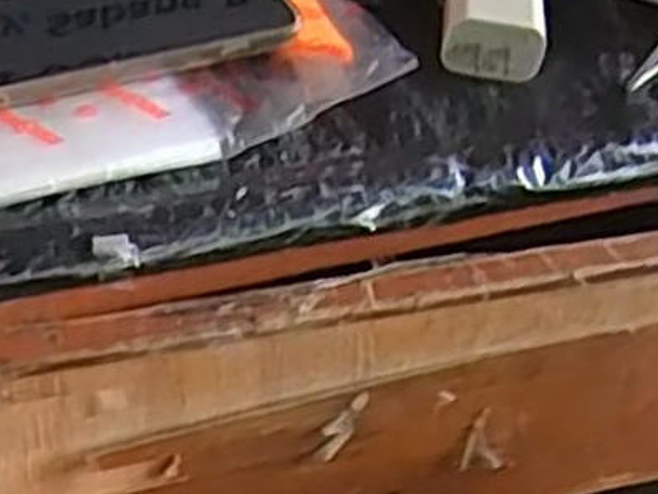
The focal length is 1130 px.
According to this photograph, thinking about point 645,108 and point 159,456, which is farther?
point 645,108

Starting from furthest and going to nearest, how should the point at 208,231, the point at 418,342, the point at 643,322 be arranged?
the point at 643,322
the point at 418,342
the point at 208,231

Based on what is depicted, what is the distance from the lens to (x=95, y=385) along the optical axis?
40.0 centimetres

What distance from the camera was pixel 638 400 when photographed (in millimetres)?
526

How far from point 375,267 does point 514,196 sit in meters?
0.067

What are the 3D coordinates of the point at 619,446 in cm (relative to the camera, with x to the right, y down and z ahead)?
(13.2, 9.2, 53.8)

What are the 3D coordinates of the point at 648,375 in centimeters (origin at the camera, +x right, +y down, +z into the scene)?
(14.0, 5.7, 51.8)

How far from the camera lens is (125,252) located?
39.2 cm

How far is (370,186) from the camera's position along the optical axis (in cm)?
44.1

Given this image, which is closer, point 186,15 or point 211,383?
point 211,383

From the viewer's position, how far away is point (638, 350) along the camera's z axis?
0.505 metres

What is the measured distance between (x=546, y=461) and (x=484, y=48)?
18.7cm

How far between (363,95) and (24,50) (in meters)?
0.152

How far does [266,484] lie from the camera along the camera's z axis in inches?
18.05

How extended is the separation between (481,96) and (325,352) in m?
0.144

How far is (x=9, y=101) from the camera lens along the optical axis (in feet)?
1.388

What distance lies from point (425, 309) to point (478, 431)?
80 mm

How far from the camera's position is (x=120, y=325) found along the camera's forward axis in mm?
400

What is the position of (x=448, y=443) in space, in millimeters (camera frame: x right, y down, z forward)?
(50, 84, 491)

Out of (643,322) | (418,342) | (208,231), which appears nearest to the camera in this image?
(208,231)

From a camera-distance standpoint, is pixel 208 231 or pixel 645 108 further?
pixel 645 108

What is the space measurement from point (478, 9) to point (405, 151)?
9.1 cm

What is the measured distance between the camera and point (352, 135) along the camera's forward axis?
0.460 m
